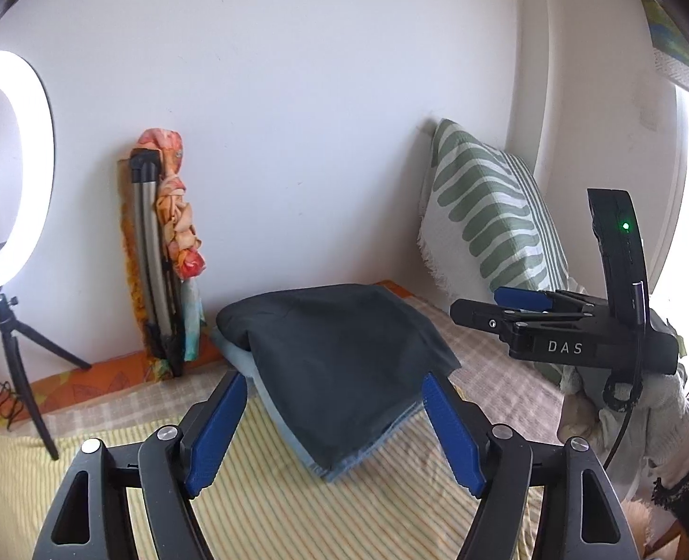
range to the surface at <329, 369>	31.0 cm
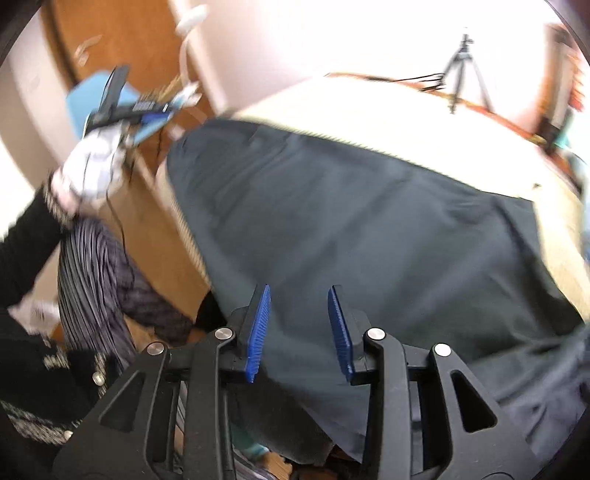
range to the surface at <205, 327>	54.3 cm
